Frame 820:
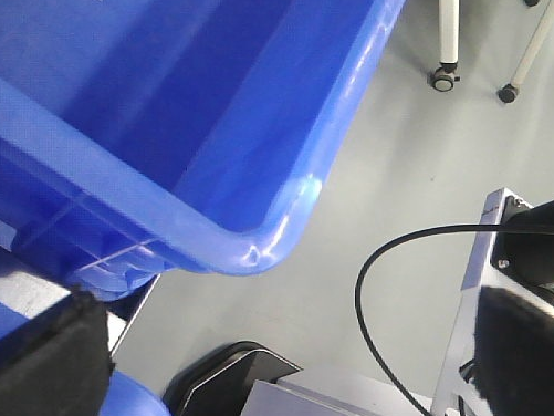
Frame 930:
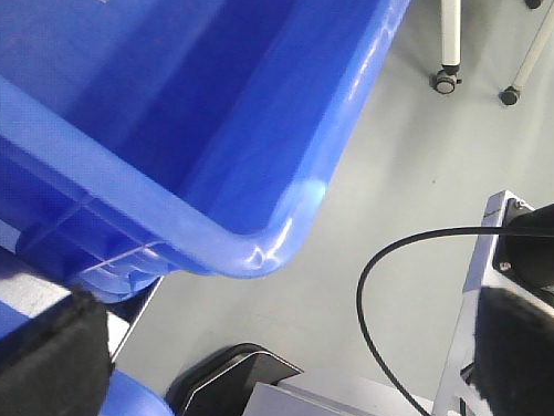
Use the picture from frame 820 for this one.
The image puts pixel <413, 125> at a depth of 1.50 meters.
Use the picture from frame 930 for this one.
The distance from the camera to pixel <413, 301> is 1.34 meters.
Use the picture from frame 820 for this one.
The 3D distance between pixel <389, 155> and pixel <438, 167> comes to 0.17 meters.
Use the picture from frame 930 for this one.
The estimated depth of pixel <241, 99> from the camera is 0.37 meters.
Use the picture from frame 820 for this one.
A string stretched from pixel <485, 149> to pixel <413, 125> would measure 0.27 meters.
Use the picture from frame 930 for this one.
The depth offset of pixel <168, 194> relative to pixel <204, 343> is -0.88 meters.
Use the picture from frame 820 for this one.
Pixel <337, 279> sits 1.24 meters from the camera.
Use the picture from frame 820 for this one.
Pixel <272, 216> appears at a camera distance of 0.19 meters.
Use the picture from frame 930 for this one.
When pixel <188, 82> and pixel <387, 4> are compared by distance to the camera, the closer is pixel <387, 4>.
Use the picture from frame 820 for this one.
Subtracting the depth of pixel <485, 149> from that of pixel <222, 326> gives -0.52 meters.
